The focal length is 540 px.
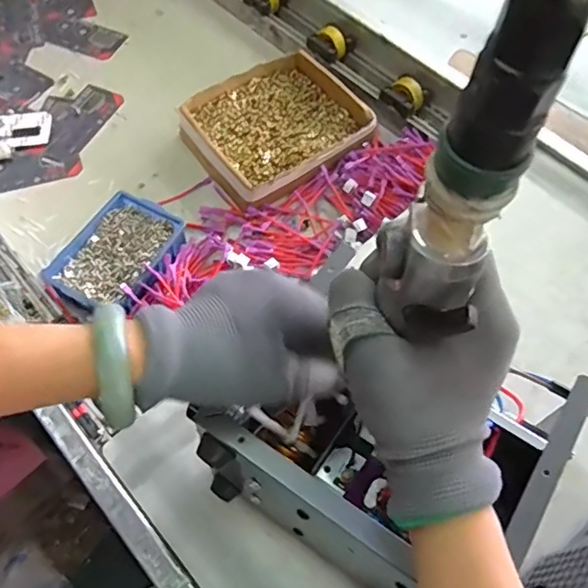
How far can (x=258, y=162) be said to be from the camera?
0.70 meters

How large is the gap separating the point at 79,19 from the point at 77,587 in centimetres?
104.8

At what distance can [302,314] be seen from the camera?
309mm

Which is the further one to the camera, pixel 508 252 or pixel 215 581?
pixel 508 252

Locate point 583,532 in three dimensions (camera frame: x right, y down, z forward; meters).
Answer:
(0.239, 0.198, 0.451)

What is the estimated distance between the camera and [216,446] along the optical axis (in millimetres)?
354

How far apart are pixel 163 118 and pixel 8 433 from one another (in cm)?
55.8

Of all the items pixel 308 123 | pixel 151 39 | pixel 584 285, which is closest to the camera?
pixel 584 285

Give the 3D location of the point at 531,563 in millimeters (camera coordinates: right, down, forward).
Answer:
(192, 218, 439)

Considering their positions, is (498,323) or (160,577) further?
(160,577)

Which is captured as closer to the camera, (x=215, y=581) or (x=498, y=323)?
(x=498, y=323)

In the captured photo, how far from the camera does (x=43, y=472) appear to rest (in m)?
1.04

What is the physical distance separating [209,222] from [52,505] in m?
0.72

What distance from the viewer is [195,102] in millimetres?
745

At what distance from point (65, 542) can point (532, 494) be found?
1.03 meters

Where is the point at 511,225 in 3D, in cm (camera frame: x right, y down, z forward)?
(23.3, -7.4, 59.1)

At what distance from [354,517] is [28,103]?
0.76 metres

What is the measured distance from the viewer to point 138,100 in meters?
0.81

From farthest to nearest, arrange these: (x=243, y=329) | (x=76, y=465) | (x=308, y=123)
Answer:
(x=308, y=123)
(x=76, y=465)
(x=243, y=329)

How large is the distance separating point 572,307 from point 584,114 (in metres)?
0.28

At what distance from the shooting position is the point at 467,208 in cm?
16.9

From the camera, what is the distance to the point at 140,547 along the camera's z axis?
1.414 feet

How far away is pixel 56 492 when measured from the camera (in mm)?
1053
